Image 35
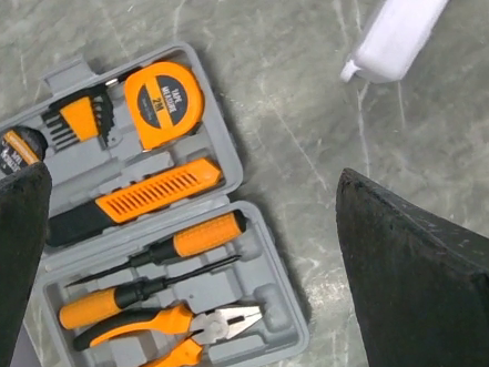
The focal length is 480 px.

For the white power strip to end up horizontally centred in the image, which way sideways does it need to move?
left
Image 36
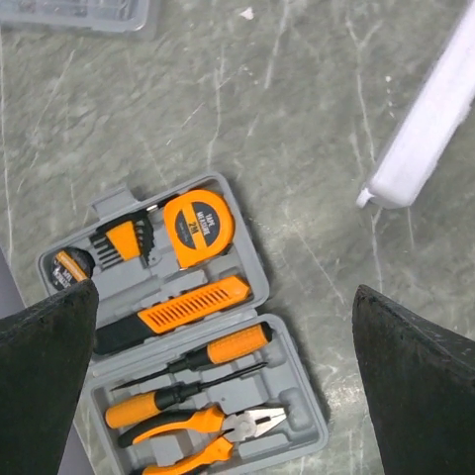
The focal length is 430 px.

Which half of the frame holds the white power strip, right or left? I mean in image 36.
right
